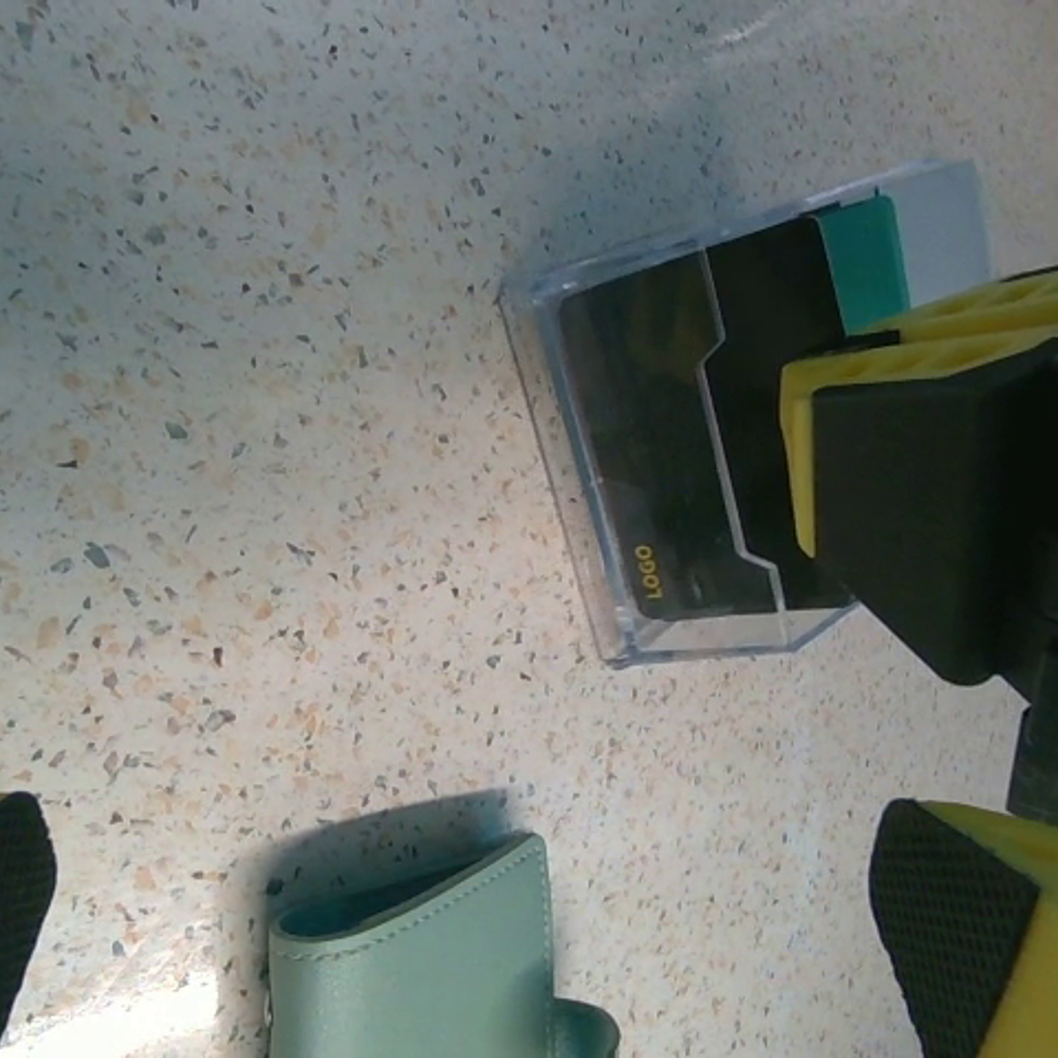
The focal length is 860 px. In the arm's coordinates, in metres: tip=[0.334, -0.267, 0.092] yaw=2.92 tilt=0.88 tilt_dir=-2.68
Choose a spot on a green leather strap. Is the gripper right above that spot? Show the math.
Green leather strap: at (430, 964)
Going straight down, the gripper lands at: (152, 730)
Offset right in the picture ≈ 0.050 m
Offset up in the picture ≈ -0.050 m
Picture right, in the arm's axes = (cos(yaw), sin(yaw)) = (cos(2.92), sin(2.92)) = (-0.976, 0.220)
Picture up, in the arm's axes = (-sin(yaw), cos(yaw)) = (-0.220, -0.976)
Move = offset right × picture right + offset up × picture up = 0.050 × (-0.976, 0.220) + (-0.050) × (-0.220, -0.976) = (-0.038, 0.060) m
New position = tip + move = (0.334, -0.267) + (-0.038, 0.060) = (0.296, -0.207) m
Length of the move = √((-0.038)² + 0.060²) = 0.071 m
Lined up (within 0.02 m)? 0.071 ≥ 0.02, so no
